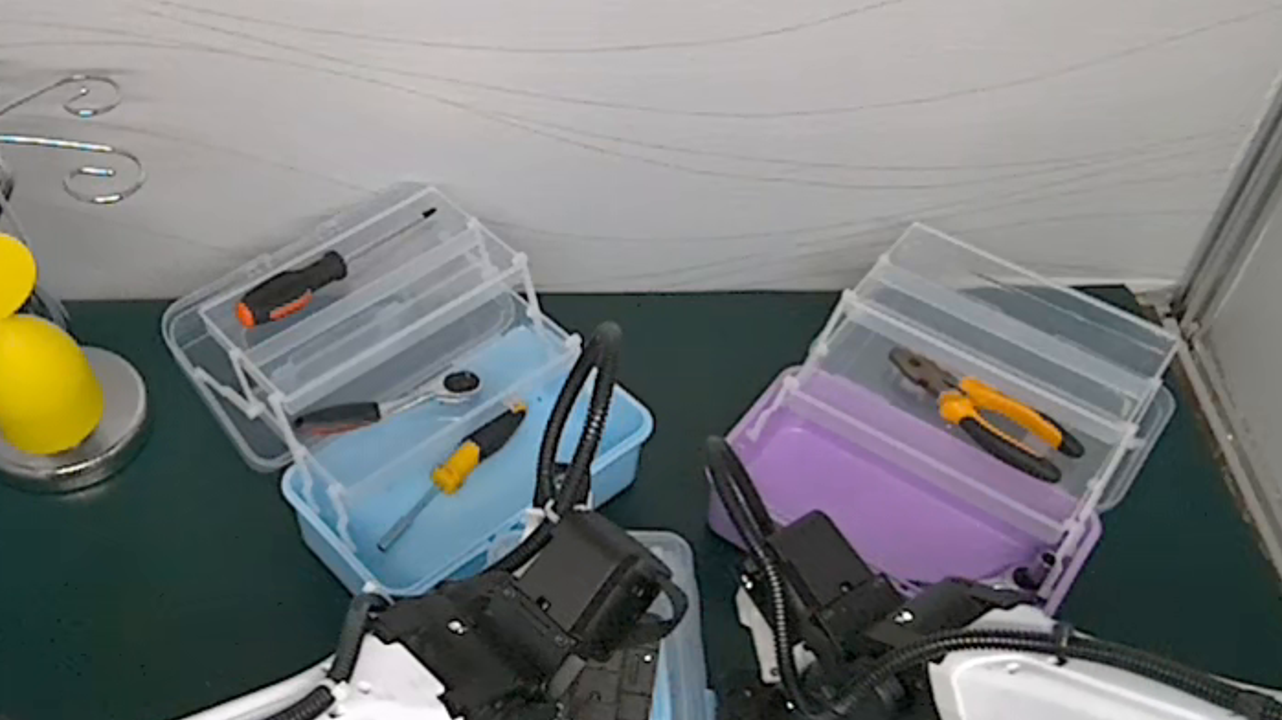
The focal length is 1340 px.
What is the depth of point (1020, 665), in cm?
61.4
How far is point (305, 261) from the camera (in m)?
1.05
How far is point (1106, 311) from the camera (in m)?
1.08
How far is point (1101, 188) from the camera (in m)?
1.18
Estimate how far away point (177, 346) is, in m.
1.07
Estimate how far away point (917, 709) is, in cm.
65.7
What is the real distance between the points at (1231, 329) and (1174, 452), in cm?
25.2
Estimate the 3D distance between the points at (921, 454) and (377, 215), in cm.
46.8
